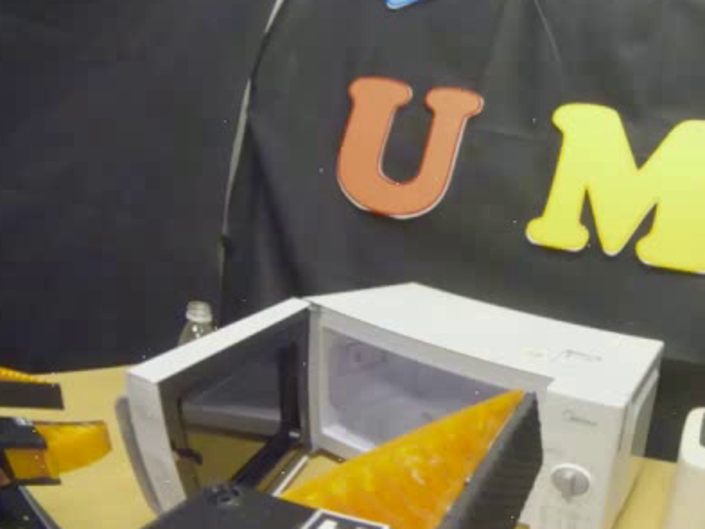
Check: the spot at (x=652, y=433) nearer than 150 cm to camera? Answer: Yes
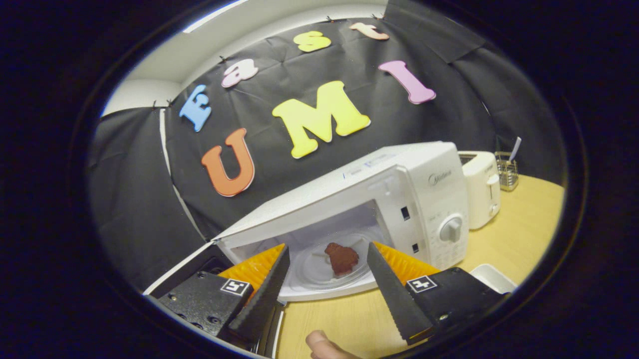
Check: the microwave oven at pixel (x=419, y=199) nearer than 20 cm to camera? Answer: Yes
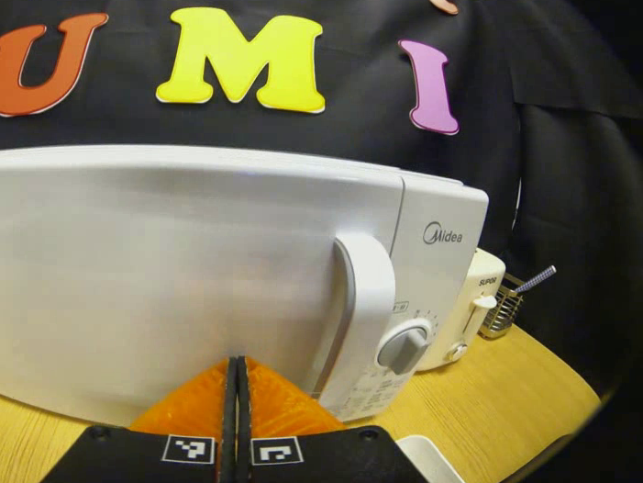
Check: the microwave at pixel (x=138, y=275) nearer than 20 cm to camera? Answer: Yes
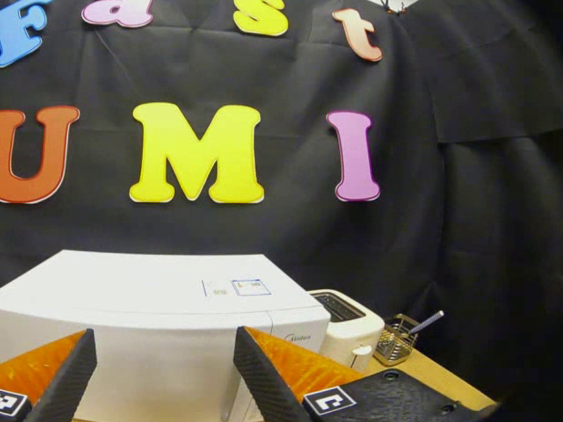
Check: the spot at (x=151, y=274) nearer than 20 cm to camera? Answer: No
